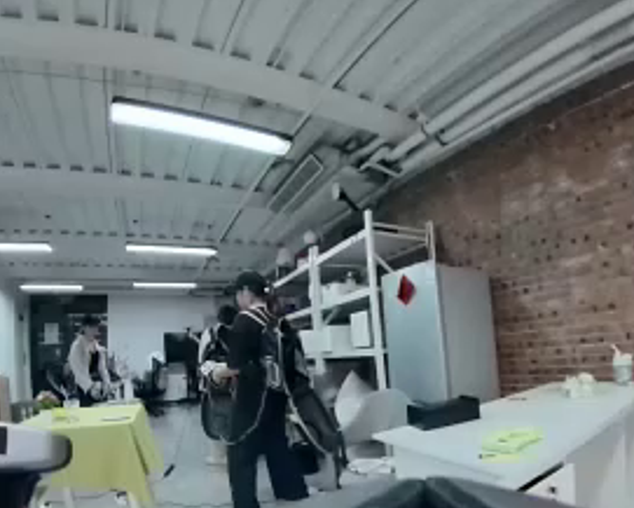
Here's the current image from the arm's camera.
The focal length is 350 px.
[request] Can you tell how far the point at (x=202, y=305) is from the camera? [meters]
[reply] 6.111 meters.
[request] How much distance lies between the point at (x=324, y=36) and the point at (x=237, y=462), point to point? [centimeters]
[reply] 258.2 centimeters.
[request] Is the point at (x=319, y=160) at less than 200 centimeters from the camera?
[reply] No.
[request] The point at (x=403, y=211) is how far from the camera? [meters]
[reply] 3.145 meters.
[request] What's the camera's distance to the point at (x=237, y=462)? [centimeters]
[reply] 193.2 centimeters.
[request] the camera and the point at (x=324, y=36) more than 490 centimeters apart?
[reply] No.
